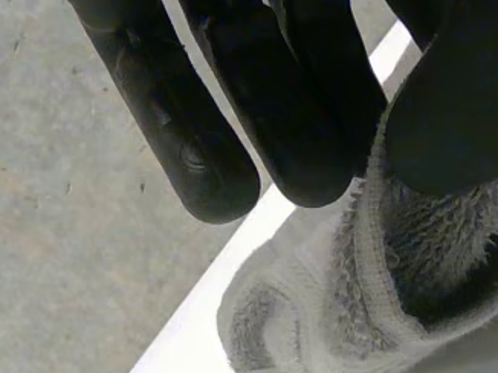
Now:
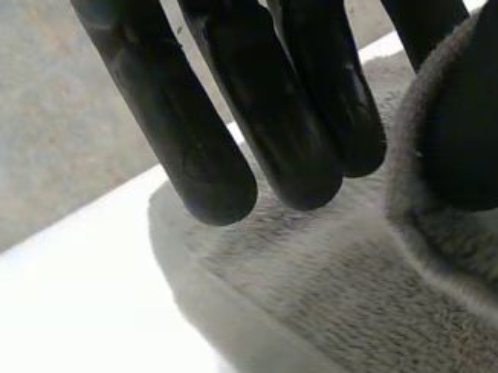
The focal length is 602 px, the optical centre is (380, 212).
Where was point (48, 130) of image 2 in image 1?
[60, 329]
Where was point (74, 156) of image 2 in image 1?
[93, 342]
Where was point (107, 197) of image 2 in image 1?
[139, 366]
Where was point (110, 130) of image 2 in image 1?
[117, 304]
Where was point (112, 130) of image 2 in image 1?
[118, 303]
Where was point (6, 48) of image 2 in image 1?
out of view
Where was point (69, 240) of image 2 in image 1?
out of view
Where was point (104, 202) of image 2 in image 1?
out of view
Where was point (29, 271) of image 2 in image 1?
out of view
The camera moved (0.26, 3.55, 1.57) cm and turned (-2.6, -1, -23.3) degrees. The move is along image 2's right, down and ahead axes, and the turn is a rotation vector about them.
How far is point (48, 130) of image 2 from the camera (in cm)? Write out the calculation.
Match in image 1: (60, 329)
Lens distortion: small
With the camera's turn undone = (60, 329) rotated by (2.6, 1, 23.3) degrees = (60, 169)
Parallax in y = 169 - 130 = 39 px
Pixels from centre = 169 - 212 = -43 px
Depth = (focal length * move down - pixels from centre * move ahead) / parallax = (602 * 3.55 - (-43) * 1.57) / 39 = (2137.1 - (-67.51)) / 39 = 2204.61 / 39 = 56.5 cm
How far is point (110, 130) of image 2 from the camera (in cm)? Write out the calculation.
Match in image 1: (117, 304)
Lens distortion: small
With the camera's turn undone = (117, 304) rotated by (2.6, 1, 23.3) degrees = (120, 168)
Parallax in y = 168 - 130 = 38 px
Pixels from centre = 168 - 212 = -44 px
Depth = (focal length * move down - pixels from centre * move ahead) / parallax = (602 * 3.55 - (-44) * 1.57) / 38 = (2137.1 - (-69.08)) / 38 = 2206.18 / 38 = 58.1 cm
